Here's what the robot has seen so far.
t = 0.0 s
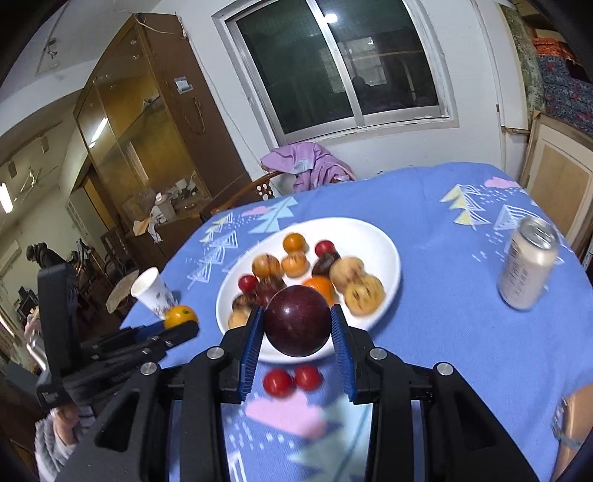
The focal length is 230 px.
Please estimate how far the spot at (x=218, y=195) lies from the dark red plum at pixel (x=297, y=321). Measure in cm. 125.8
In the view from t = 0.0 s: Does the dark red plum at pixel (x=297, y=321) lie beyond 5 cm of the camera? yes
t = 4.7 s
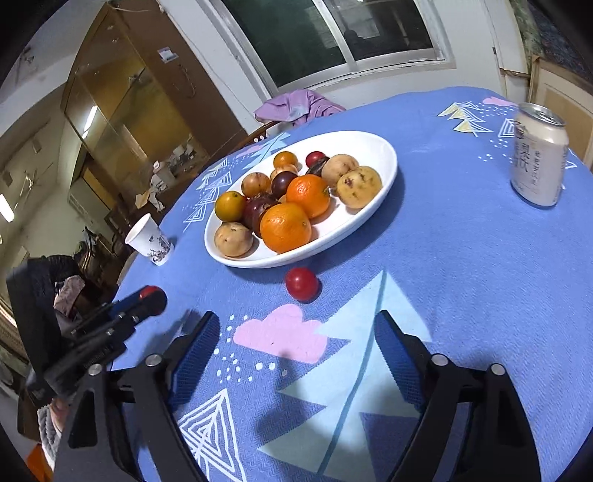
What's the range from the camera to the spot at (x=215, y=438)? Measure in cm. 13.5
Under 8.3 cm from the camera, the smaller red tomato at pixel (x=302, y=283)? no
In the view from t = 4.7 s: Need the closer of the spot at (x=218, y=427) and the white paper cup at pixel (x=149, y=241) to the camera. spot at (x=218, y=427)
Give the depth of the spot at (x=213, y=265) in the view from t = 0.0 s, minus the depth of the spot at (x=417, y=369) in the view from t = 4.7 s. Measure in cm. 41.2
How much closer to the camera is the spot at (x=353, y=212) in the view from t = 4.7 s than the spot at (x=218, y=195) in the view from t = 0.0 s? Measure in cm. 99.8
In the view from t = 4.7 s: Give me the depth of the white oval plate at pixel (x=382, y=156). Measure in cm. 23.8
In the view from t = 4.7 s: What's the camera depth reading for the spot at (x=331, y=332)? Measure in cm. 16.4
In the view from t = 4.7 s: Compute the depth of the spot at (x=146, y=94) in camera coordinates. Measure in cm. 83.9
